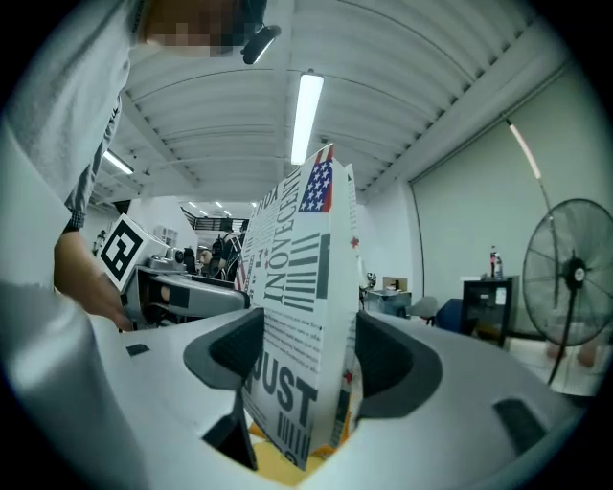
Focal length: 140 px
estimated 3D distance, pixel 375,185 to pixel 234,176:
270.0 centimeters
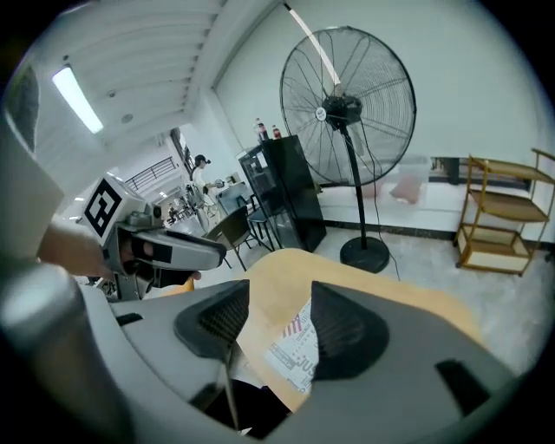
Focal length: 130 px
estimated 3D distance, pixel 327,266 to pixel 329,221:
97.3 centimeters
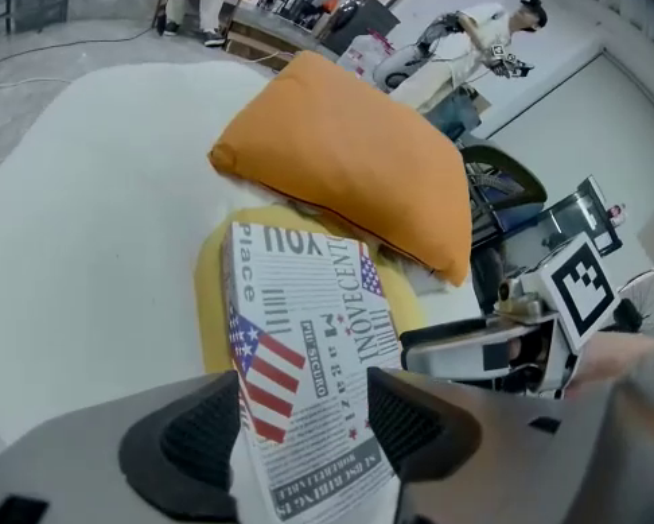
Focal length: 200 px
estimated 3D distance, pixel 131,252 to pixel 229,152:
19.1 centimeters
